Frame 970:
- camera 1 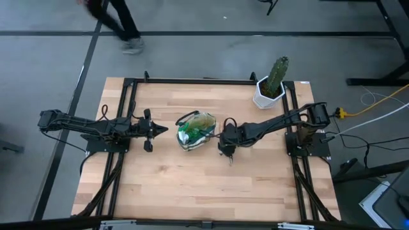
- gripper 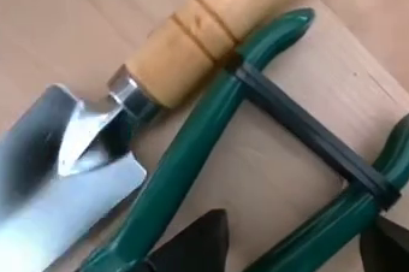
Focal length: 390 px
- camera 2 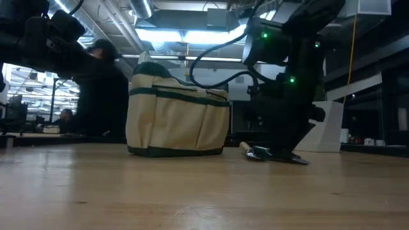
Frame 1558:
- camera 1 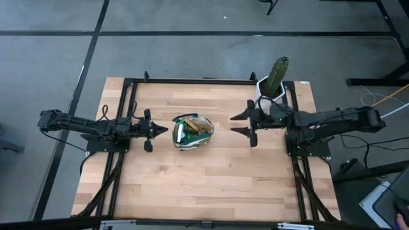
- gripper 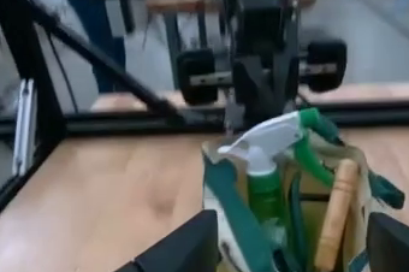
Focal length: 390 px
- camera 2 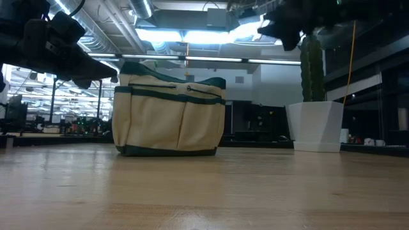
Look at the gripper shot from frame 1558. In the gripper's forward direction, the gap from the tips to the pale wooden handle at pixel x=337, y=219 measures 0.19 metres.
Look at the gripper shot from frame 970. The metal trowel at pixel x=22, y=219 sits 0.07 metres from the gripper's fingertips.
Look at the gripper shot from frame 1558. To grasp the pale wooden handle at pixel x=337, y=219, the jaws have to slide right.
